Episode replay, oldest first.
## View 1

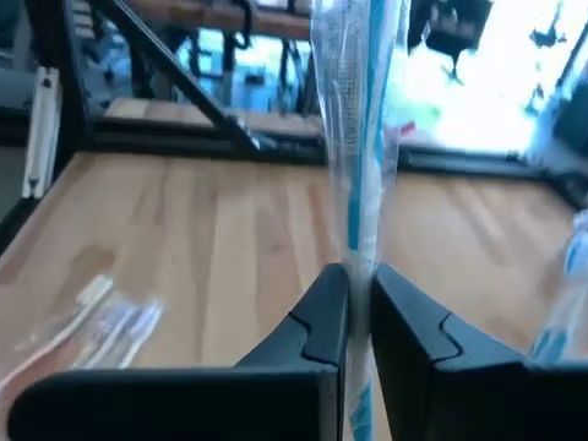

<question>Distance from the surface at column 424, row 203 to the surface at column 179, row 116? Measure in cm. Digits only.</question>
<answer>39.6</answer>
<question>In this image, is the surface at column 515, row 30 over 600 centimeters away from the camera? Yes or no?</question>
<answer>no</answer>
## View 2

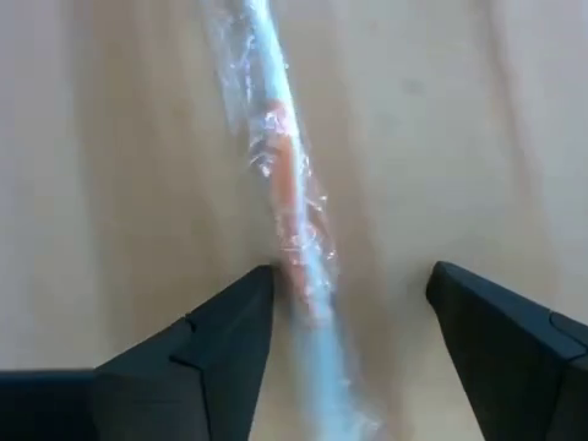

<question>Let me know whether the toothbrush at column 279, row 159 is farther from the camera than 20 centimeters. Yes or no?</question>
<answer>no</answer>
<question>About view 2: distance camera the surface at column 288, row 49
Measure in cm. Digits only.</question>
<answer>9.4</answer>
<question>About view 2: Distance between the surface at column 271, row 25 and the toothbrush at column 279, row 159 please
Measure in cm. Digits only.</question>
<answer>3.2</answer>
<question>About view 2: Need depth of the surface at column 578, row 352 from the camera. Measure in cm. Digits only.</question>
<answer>5.8</answer>
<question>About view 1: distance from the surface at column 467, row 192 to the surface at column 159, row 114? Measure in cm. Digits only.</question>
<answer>49.0</answer>
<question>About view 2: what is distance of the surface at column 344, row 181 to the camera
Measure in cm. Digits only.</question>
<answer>9.3</answer>
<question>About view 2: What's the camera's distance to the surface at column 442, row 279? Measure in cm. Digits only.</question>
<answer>8.5</answer>
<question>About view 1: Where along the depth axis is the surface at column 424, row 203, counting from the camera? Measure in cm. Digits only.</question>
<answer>54.4</answer>
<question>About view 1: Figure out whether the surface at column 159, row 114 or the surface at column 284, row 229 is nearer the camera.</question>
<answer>surface at column 284, row 229</answer>
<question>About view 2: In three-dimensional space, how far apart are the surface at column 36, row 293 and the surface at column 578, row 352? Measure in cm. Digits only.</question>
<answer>10.9</answer>
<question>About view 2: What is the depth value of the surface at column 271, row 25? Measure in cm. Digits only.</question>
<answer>9.4</answer>
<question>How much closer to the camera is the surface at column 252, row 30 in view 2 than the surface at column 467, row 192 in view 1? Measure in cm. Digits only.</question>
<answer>48.9</answer>
